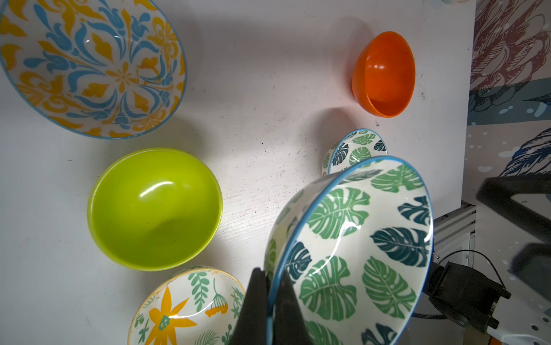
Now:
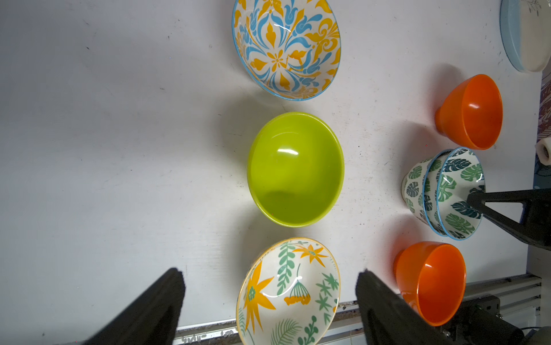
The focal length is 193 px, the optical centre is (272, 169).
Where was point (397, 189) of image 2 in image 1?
[316, 172]
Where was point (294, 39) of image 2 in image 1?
[138, 45]
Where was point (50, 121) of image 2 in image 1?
out of view
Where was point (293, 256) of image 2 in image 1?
[204, 274]
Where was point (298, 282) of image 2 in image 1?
[217, 294]
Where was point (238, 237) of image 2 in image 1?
[140, 275]
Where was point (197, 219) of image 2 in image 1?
[83, 274]
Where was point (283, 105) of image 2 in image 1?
hidden
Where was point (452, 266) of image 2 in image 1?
hidden
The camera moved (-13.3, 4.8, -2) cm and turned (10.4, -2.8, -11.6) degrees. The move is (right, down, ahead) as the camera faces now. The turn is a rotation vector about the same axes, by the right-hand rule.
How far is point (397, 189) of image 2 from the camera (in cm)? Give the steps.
In image 1: (316, 172)
Lens distortion: small
With the camera's turn undone = (316, 172) rotated by (-10.4, 2.8, 11.6) degrees = (322, 218)
Disparity in x = 322 - 397 = -75 px
Pixels from centre = 322 - 272 = 50 px
Depth = (focal length · move right - pixels from centre · move ahead) / disparity = (193 · (-13.3) - 50 · (-2)) / (-75) = (-2566.9 - (-100)) / (-75) = -2466.9 / (-75) = 32.9 cm
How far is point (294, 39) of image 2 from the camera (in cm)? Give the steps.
In image 1: (138, 45)
Lens distortion: small, but non-square pixels can throw off triangulation
Depth ≈ 24.5 cm
